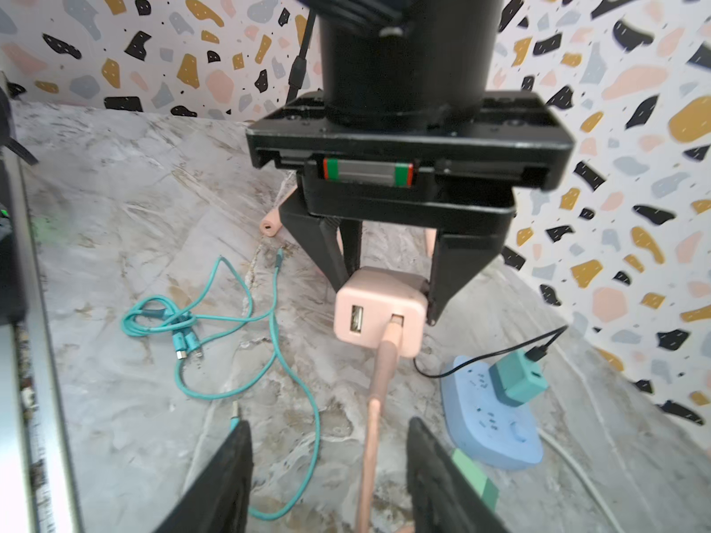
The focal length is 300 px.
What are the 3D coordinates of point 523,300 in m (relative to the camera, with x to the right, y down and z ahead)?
(0.310, 0.059, 0.586)

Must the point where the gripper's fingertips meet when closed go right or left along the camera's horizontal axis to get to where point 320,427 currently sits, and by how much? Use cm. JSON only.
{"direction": "left", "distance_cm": 2.5}

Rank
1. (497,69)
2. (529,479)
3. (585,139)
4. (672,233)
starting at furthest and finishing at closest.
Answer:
(497,69) → (585,139) → (672,233) → (529,479)

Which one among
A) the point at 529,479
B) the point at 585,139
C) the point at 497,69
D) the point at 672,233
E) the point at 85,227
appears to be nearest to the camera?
the point at 85,227

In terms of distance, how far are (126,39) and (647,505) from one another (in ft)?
3.036

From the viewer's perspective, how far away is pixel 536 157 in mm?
83

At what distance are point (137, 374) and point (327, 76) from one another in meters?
0.253

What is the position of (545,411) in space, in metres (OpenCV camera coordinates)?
(0.243, 0.174, 0.409)

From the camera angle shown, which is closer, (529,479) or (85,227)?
(85,227)

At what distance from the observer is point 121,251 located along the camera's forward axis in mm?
289

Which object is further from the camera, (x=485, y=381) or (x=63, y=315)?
(x=485, y=381)

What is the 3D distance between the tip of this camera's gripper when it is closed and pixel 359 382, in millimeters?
226

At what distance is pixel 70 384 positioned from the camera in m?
0.204

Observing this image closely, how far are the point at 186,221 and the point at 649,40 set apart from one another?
728mm

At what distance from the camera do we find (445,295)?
0.432 feet

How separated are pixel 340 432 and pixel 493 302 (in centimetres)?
37.0

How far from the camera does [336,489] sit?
0.785 ft

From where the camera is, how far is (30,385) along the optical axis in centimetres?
19.4

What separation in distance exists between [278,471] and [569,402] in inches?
16.39

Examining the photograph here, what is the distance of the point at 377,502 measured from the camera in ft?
0.812

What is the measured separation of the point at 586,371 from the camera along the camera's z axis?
0.513m

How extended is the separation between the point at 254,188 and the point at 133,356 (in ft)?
0.949

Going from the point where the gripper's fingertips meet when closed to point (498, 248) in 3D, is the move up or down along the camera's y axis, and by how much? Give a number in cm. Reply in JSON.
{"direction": "up", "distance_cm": 5.6}

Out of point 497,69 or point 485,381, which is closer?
point 485,381

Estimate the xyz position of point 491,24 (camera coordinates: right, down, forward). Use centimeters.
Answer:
(3.7, -6.2, 8.6)

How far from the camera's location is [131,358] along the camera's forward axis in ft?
0.761

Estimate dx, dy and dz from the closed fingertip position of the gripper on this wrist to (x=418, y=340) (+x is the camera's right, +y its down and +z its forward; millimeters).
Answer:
(34, -20, 39)
